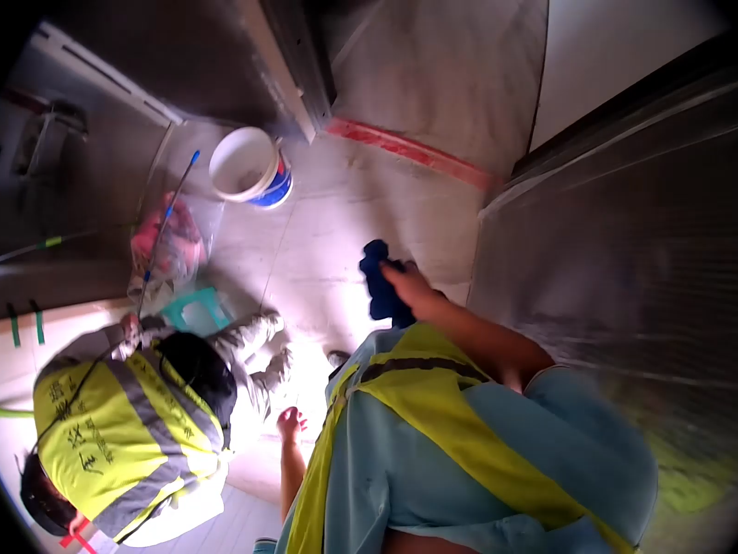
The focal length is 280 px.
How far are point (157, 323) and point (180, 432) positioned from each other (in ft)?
2.111

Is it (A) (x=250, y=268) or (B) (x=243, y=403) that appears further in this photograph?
(A) (x=250, y=268)

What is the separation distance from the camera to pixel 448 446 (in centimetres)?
20.9

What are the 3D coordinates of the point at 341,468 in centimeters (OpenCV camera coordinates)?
(-3.4, 20.9, 25.9)

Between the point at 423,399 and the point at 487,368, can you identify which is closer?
the point at 423,399

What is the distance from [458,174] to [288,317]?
1.046m

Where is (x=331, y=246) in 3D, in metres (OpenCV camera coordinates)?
(-0.174, -0.142, 1.295)

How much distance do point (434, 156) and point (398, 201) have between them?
11.50 inches

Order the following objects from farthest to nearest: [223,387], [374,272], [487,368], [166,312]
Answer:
[166,312], [223,387], [374,272], [487,368]

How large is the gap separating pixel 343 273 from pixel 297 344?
0.419 m

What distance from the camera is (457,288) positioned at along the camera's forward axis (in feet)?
4.369

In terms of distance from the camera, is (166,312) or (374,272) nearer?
(374,272)

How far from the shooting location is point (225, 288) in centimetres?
132.5

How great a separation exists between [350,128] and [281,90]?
0.513 metres

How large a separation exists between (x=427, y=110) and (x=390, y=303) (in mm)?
1178

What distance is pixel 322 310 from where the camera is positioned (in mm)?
1335

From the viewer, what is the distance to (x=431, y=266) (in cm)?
132.3

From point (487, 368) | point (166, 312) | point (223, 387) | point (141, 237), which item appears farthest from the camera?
point (141, 237)

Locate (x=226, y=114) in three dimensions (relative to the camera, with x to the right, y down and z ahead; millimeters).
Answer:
(-763, -852, 1175)

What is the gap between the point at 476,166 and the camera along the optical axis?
123.8 cm

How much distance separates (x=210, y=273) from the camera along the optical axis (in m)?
1.322

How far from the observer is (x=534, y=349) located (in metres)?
0.381

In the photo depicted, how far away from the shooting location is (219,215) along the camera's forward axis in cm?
129.4
